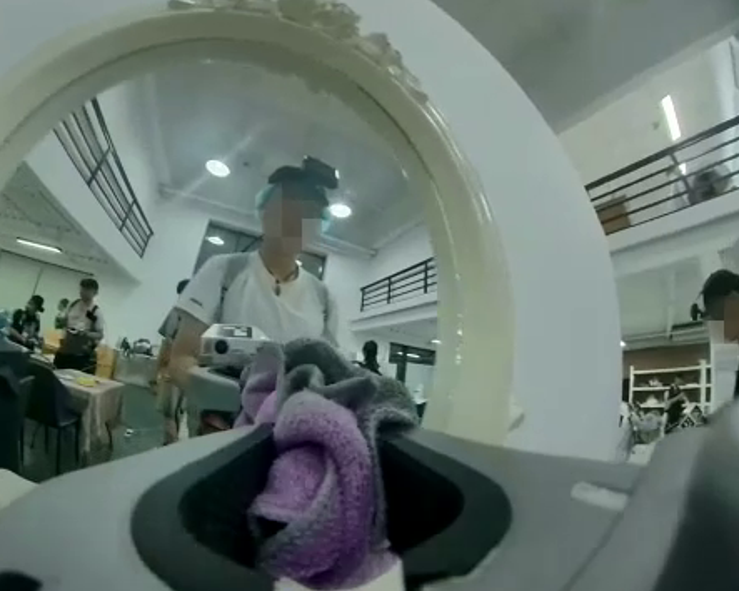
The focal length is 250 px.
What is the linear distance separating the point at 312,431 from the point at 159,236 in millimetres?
6658

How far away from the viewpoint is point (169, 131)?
127.74 inches

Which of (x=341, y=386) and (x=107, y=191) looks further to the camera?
(x=107, y=191)

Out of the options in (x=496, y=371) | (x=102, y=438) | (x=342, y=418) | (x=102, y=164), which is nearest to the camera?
(x=342, y=418)

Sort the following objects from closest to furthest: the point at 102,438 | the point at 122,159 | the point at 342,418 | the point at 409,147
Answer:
1. the point at 342,418
2. the point at 409,147
3. the point at 102,438
4. the point at 122,159

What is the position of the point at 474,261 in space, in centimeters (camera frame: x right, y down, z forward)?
(10.6, -3.4, 25.3)

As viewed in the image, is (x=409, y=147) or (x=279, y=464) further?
(x=409, y=147)

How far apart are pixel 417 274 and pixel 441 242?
19.081 feet

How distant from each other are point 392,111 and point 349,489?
342mm

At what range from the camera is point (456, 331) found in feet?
0.836

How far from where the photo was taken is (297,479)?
69 mm

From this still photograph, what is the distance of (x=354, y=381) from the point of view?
0.319 feet

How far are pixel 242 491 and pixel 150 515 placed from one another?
1.39 inches

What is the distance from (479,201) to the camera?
0.260 meters

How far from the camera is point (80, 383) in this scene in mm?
1132

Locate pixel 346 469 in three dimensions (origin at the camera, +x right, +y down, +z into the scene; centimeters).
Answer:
(-0.5, 5.5, 7.0)

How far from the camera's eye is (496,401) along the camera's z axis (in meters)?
0.218

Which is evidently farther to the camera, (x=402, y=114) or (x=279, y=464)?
(x=402, y=114)

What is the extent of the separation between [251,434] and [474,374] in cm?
20.6

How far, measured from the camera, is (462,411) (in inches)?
8.55

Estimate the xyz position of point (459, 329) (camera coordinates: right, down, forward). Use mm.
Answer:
(90, 33, 253)

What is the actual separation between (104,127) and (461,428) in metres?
4.430

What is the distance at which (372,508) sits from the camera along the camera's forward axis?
2.74 inches
